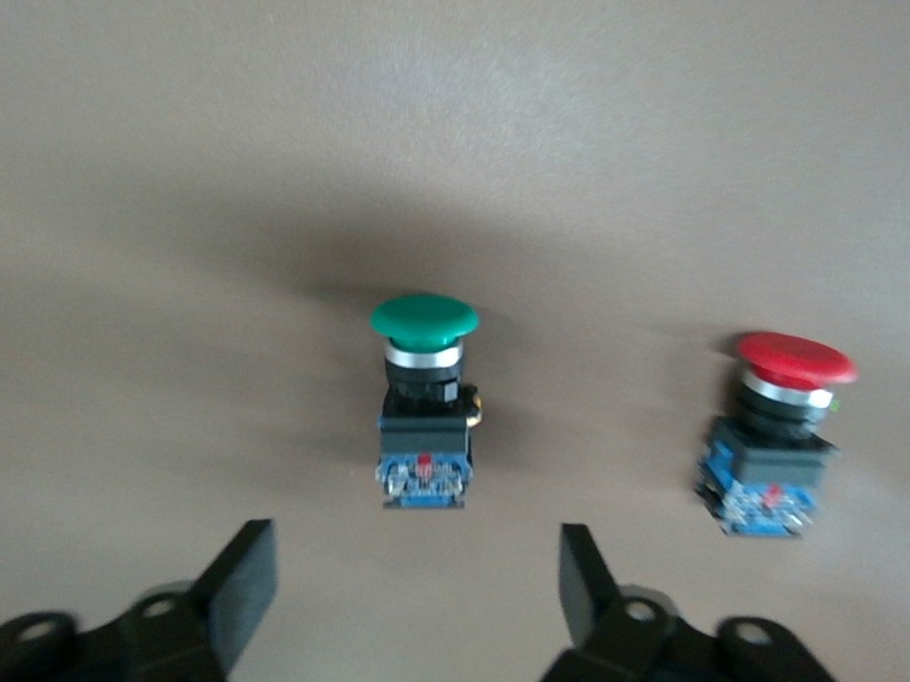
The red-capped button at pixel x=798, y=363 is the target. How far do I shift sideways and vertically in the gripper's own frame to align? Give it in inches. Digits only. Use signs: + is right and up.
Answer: 5.3, 1.9
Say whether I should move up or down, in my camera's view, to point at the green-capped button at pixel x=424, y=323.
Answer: up
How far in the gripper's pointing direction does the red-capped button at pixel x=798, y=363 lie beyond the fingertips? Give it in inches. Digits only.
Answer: 1.6
